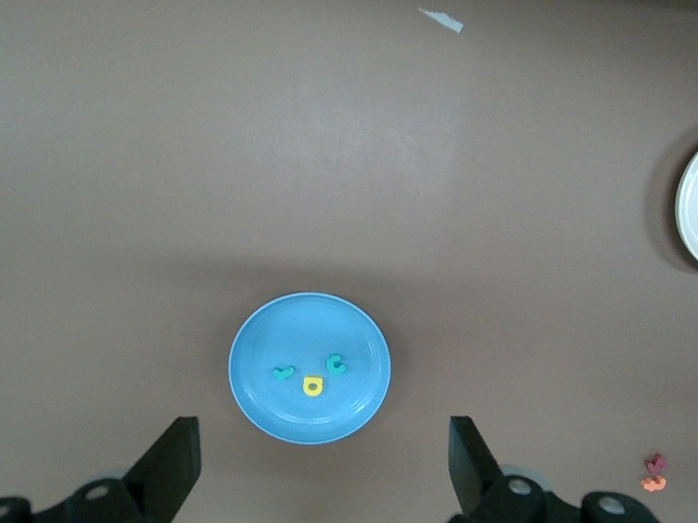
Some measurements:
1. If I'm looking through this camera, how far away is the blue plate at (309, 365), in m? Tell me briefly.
From the lens, the blue plate at (309, 365) is about 0.54 metres away.
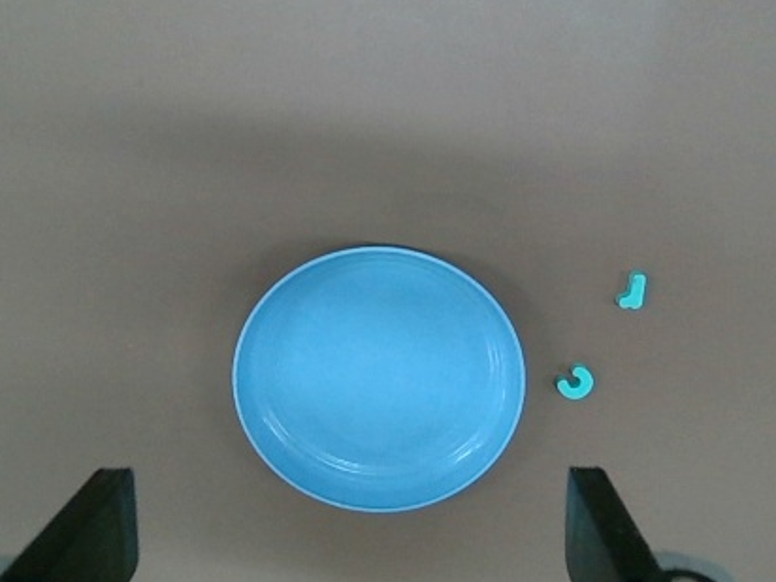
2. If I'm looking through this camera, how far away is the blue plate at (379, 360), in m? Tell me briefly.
From the lens, the blue plate at (379, 360) is about 0.51 metres away.
